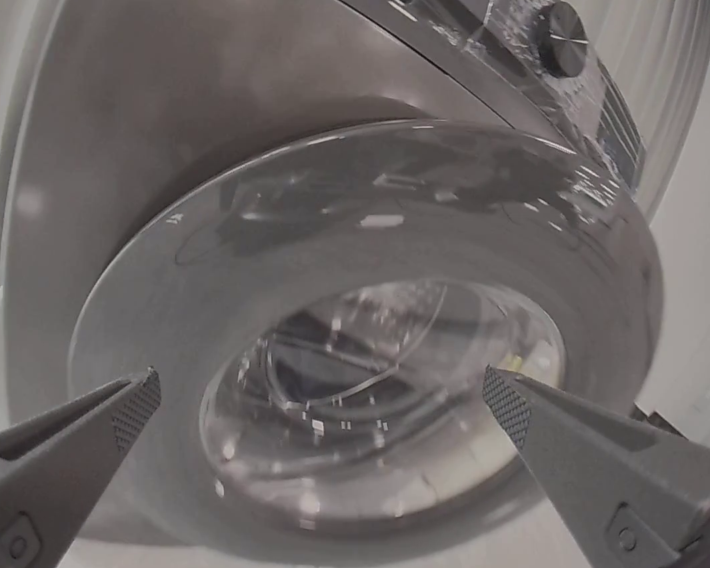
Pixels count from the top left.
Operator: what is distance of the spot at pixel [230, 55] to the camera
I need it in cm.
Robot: 13.6
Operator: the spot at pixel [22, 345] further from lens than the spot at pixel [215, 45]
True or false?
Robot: true
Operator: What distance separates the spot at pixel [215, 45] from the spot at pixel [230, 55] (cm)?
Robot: 0.9
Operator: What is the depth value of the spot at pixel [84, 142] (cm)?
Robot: 13.1
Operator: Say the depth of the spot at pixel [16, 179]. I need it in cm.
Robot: 12.5
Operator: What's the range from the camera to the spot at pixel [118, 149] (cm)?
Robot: 14.1
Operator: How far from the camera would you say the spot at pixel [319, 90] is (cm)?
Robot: 16.5
